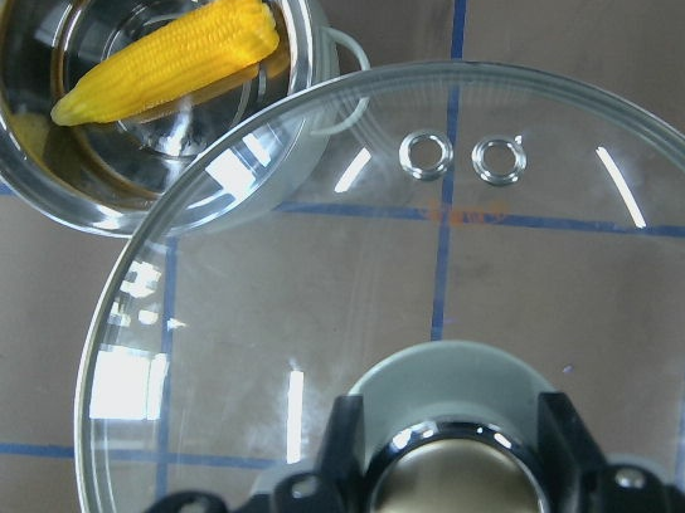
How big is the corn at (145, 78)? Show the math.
True span ≈ 18.0 cm
Endpoints: (57, 122), (271, 16)
Span in pixels = √((271 - 57)² + (122 - 16)²) = 239 px
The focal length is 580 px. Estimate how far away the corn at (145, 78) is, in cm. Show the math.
Depth = focal length · true span / span in pixels = 580 · 18.0 / 239 = 43.7 cm
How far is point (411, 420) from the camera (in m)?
0.142
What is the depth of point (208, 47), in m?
0.418
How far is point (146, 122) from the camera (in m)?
0.469
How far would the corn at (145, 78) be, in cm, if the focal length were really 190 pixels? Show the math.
Depth = focal length · true span / span in pixels = 190 · 18.0 / 239 = 14.3 cm
